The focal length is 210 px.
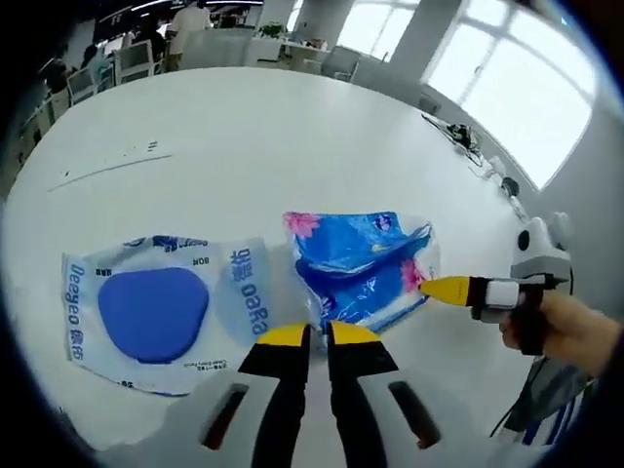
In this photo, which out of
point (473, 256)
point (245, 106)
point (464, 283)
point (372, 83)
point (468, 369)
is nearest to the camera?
point (464, 283)

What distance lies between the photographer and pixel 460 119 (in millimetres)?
1452

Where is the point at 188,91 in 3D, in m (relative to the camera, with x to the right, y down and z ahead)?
(-0.315, -0.340, 0.335)

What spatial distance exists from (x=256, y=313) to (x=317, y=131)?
0.318 m

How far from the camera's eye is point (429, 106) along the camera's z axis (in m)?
1.614

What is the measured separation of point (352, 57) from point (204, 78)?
2.412 m

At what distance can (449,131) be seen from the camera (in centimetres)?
91.0

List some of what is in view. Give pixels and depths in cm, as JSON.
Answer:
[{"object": "round white table", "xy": [244, 136], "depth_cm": 27.0}]

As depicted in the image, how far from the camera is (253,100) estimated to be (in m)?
0.358

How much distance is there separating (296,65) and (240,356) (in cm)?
370.0

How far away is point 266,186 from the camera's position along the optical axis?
22.6 centimetres

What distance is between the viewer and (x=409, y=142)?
46.8cm

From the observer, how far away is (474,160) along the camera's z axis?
0.727m

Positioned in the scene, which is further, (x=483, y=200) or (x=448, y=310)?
(x=483, y=200)

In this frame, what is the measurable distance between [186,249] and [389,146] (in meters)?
0.417

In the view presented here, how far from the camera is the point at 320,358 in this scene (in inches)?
5.48

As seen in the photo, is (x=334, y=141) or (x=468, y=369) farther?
(x=334, y=141)

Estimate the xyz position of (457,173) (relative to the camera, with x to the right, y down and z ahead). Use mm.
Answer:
(410, -173, 491)
